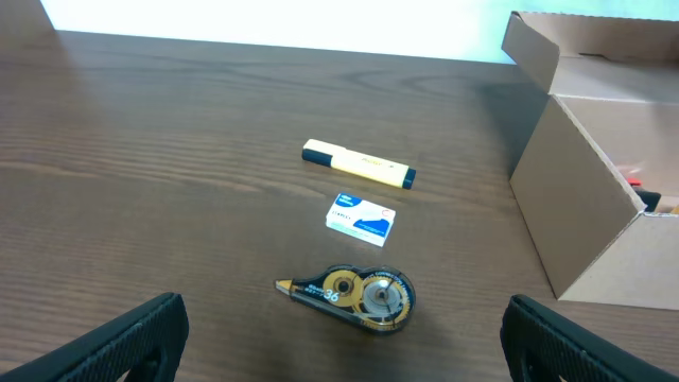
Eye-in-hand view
The gripper tips — how far from the yellow highlighter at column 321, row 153? Measure in cm. Roughly is fine. -> 27
